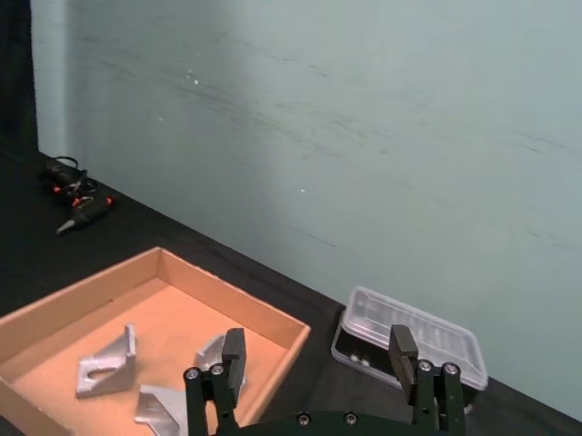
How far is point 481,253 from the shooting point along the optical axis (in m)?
0.654

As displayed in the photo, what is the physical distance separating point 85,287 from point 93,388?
0.098m

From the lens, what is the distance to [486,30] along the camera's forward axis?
0.565 m

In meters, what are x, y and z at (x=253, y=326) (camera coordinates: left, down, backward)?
(0.041, 0.119, -0.394)

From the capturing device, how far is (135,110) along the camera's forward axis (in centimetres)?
90.1

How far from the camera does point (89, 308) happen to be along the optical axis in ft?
1.133

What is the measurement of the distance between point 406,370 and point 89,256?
0.408m

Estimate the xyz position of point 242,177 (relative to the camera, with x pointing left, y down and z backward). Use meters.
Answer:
(0.110, -0.094, -0.822)

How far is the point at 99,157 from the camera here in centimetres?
99.8

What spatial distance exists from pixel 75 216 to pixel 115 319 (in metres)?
0.190

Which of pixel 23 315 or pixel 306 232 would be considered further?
pixel 306 232

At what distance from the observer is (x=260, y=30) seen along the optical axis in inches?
28.22

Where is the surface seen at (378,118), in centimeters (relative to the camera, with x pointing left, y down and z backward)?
(-16.5, -18.7, -66.7)

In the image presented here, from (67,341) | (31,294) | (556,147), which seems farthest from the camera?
(556,147)

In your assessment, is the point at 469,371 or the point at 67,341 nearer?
the point at 67,341

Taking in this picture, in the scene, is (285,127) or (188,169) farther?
(188,169)

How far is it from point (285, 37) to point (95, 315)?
60.1cm

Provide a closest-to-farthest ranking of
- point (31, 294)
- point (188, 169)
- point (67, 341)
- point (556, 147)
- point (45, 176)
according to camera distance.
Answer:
point (67, 341), point (31, 294), point (45, 176), point (556, 147), point (188, 169)

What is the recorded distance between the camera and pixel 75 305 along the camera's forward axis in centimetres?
32.9

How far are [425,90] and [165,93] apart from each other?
0.586m

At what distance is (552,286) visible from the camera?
2.032 ft

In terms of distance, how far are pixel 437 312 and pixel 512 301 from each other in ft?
0.442

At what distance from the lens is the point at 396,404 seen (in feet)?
1.184
